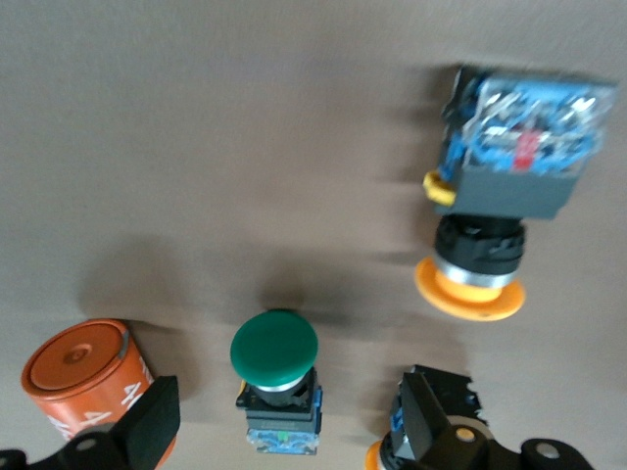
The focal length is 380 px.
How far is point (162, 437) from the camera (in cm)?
13.5
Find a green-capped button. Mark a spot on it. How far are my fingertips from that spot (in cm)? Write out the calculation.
Where the fingertips would meet: at (292, 382), depth: about 16.4 cm
Green-capped button: at (275, 345), depth: about 16.4 cm
Forward = object depth - fingertip depth = 16.4 - 16.4 = 0.0 cm
Right of the fingertips: about -0.7 cm
Down from the fingertips: about -1.6 cm
Distance = sqrt(forward^2 + right^2 + down^2) = sqrt(0.0^2 + (-0.7)^2 + (-1.6)^2) = 1.7 cm
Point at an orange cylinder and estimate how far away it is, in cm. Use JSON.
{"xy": [88, 374], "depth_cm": 16.7}
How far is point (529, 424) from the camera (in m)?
0.22
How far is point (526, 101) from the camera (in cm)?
9.7
